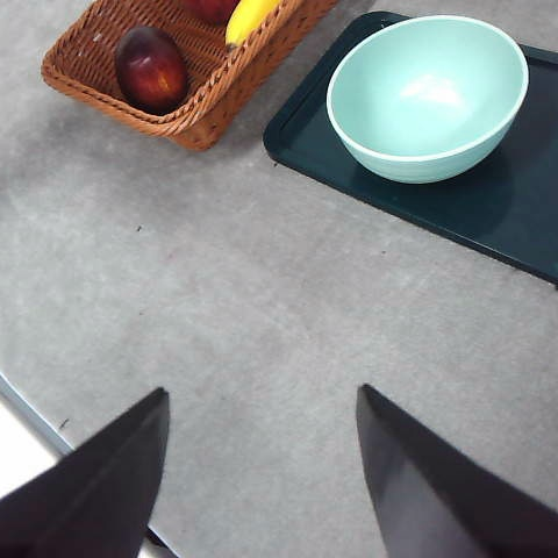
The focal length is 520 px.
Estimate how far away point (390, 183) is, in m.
0.371
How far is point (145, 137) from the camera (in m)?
0.474
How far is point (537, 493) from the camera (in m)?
0.266
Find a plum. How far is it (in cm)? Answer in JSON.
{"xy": [150, 69], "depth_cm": 42.5}
